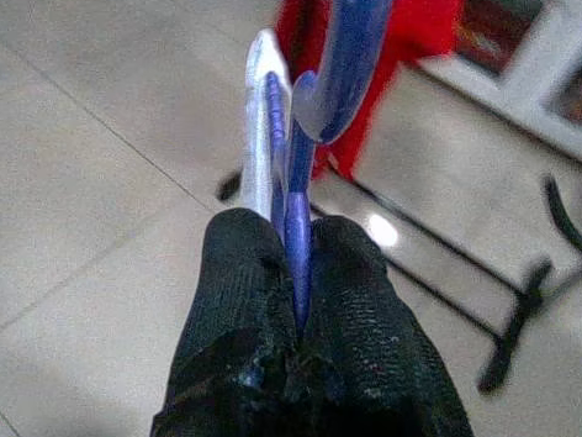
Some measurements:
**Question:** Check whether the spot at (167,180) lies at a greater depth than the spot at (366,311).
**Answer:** yes

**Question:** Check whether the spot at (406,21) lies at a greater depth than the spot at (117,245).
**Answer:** no

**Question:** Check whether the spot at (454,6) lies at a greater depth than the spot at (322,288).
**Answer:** yes

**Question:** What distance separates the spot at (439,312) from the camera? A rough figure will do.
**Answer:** around 104 cm

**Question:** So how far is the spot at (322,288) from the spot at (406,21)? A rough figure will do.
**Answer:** around 64 cm

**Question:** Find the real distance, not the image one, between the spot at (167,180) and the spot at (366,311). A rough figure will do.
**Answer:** around 107 cm

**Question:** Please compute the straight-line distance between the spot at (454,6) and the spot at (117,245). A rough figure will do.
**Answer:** around 73 cm

